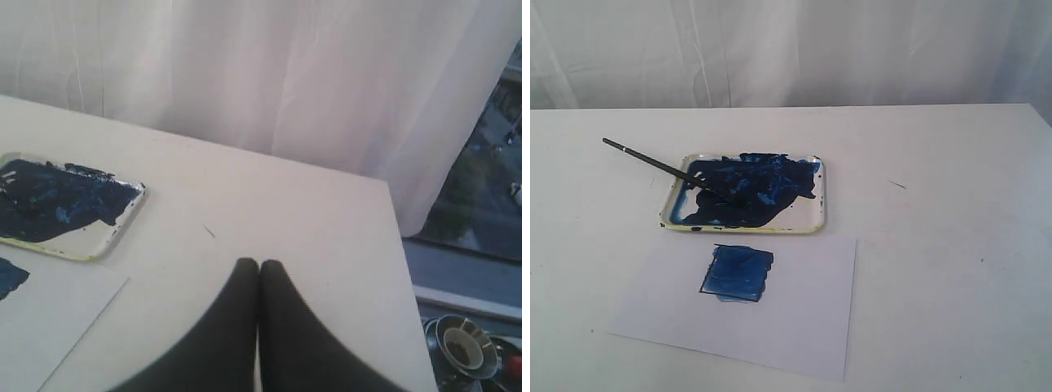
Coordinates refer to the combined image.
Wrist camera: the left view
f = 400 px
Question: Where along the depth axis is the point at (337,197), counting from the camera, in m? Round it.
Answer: 0.80

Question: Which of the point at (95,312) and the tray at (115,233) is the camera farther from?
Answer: tray at (115,233)

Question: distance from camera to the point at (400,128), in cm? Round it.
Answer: 84

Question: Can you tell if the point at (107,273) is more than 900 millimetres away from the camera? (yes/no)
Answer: no

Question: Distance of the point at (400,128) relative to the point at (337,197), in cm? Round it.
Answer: 20

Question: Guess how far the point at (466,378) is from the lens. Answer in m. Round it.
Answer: 1.19

